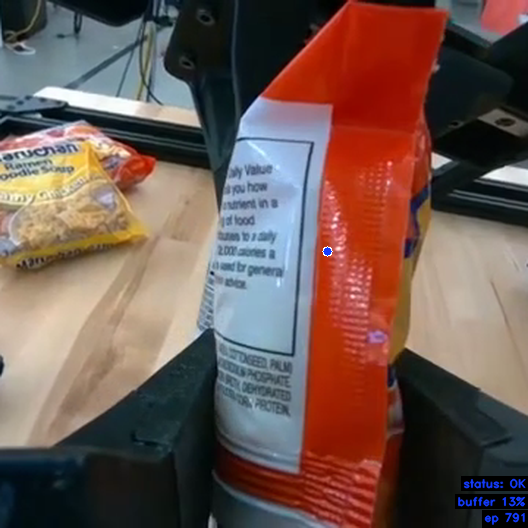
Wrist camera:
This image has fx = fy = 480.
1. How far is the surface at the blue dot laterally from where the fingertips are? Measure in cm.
Right: 0.2cm.
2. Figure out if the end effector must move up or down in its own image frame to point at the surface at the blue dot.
Up.
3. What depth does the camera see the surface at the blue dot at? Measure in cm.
Roughly 7.5cm.
